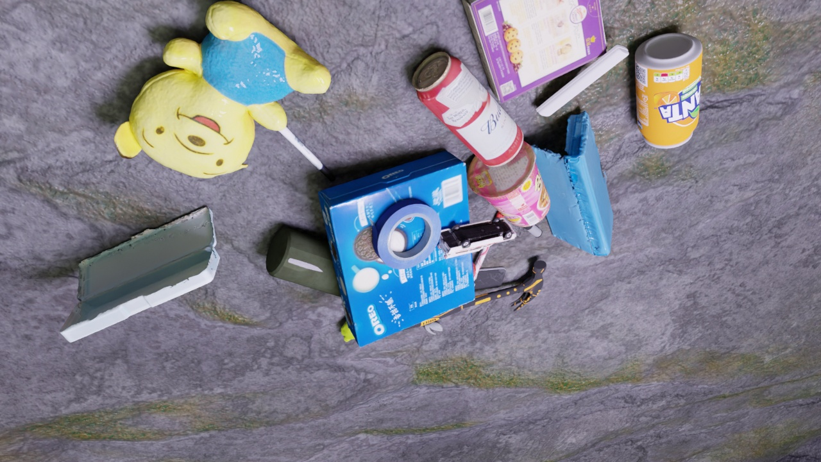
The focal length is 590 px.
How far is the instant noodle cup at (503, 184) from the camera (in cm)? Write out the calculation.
Opposite edges: (522, 144), (546, 215)
Real size across the view ≈ 10.6 cm
Size in pixels = √((546 - 522)² + (215 - 144)²) = 75 px
Distance from the camera = focal length · real size / size in pixels = 590 · 10.6 / 75 = 83.4 cm
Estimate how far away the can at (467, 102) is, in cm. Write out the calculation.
Opposite edges: (422, 61), (514, 157)
Real size across the view ≈ 16.8 cm
Size in pixels = √((514 - 422)² + (157 - 61)²) = 133 px
Distance from the camera = focal length · real size / size in pixels = 590 · 16.8 / 133 = 74.5 cm
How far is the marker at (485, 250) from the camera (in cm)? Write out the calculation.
Opposite edges: (499, 212), (473, 273)
Real size across the view ≈ 10.8 cm
Size in pixels = √((499 - 473)² + (273 - 212)²) = 66 px
Distance from the camera = focal length · real size / size in pixels = 590 · 10.8 / 66 = 96.5 cm
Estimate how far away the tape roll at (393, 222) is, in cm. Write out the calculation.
Opposite edges: (407, 198), (407, 268)
Real size across the view ≈ 9.1 cm
Size in pixels = 268 - 198 = 70 px
Distance from the camera = focal length · real size / size in pixels = 590 · 9.1 / 70 = 76.7 cm
